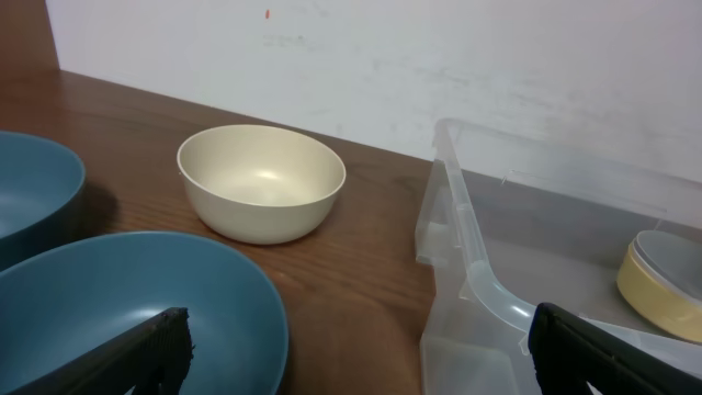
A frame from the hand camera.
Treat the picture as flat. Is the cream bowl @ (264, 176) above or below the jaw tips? above
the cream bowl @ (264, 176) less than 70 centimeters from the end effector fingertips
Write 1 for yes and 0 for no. 1
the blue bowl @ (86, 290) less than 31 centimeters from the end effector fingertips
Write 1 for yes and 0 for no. 1
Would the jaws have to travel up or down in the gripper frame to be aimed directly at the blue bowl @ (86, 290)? down
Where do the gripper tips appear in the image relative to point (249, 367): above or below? above
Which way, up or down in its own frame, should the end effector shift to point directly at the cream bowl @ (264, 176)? down
